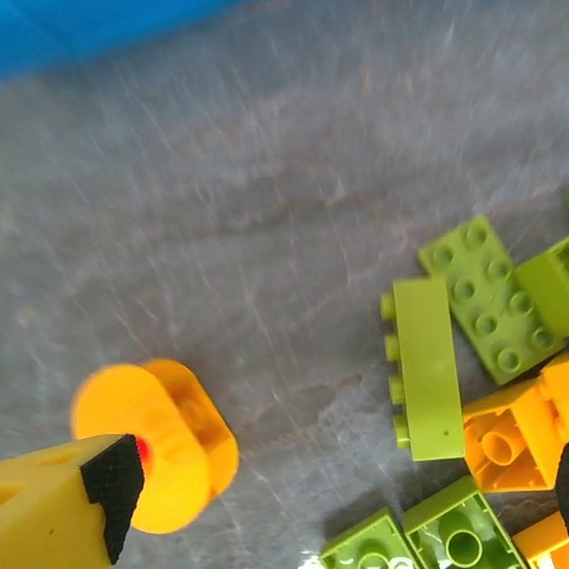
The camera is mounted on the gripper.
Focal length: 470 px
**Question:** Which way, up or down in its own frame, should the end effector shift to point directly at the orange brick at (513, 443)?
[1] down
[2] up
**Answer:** 1

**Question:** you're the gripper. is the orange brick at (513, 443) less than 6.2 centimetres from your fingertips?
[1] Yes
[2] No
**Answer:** 2

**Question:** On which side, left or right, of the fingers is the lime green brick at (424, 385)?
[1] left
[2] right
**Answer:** 2

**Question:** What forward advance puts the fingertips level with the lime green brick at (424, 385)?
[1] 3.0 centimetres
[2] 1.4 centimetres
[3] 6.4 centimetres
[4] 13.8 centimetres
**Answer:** 3

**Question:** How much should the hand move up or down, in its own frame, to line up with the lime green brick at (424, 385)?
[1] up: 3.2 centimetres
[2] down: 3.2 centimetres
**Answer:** 2

